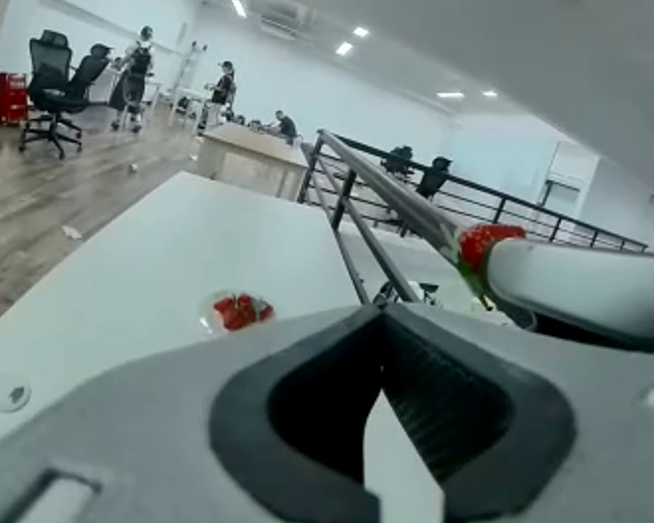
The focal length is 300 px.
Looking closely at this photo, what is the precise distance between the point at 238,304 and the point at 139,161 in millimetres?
3590

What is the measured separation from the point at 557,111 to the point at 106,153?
223.29 inches

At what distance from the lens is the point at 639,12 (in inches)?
48.35

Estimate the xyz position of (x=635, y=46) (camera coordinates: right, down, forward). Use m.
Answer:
(3.514, -2.169, 1.680)

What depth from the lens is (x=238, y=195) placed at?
111.3cm

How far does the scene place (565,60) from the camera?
236.3 cm

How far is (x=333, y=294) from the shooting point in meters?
0.724

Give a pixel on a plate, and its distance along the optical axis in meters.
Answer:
(238,310), 0.526 meters

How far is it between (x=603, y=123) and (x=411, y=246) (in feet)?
11.586

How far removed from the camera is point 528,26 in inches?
84.31

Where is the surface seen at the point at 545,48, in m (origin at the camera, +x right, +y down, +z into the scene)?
(2.565, -2.354, 2.286)

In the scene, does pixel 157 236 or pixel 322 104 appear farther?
pixel 322 104

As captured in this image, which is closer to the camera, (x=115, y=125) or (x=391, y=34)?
(x=391, y=34)

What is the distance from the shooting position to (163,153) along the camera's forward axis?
12.455ft

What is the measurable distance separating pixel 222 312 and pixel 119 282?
0.650 feet

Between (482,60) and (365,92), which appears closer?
(482,60)

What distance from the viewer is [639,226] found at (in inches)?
179.35

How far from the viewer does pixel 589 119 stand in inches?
114.36
